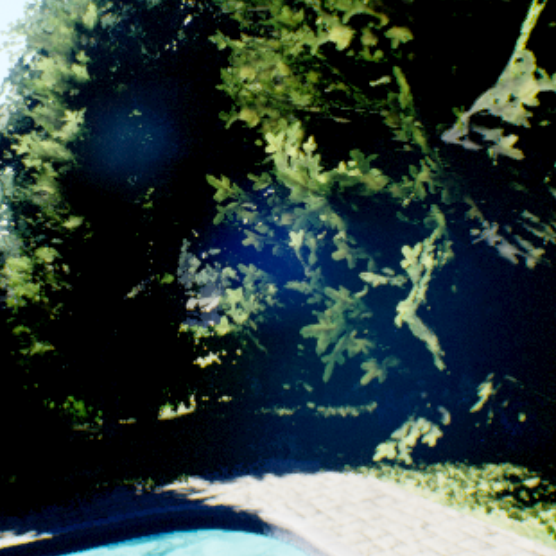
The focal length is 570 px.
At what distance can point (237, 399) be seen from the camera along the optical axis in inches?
1027

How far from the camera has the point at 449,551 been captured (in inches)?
379

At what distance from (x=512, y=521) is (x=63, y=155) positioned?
16.0 m

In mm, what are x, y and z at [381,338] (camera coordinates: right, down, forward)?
(2122, 1174, 13306)

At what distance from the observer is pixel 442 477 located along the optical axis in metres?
13.2

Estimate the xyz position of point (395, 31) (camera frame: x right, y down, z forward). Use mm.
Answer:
(2599, -5604, 12741)

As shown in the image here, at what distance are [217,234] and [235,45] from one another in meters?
6.29

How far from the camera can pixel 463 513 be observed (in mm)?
11097

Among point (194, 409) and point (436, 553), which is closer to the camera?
point (436, 553)

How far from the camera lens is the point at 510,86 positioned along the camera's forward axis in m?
10.8

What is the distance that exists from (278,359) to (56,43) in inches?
554

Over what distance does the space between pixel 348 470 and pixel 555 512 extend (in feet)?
14.5

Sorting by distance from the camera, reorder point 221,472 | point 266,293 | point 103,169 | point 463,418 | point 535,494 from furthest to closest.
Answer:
point 103,169 > point 463,418 > point 266,293 > point 221,472 > point 535,494

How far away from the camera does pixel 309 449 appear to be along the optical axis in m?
16.1

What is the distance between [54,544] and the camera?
11169mm

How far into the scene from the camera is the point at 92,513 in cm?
1227

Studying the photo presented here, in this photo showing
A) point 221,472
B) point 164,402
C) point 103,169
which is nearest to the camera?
point 221,472

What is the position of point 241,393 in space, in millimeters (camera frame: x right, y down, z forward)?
(-1689, 4522, 24512)

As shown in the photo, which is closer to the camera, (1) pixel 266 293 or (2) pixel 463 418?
(1) pixel 266 293

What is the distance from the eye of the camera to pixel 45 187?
61.0 ft

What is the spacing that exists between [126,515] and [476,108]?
34.9 ft

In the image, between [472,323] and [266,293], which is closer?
[472,323]

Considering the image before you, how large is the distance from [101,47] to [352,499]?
57.8ft
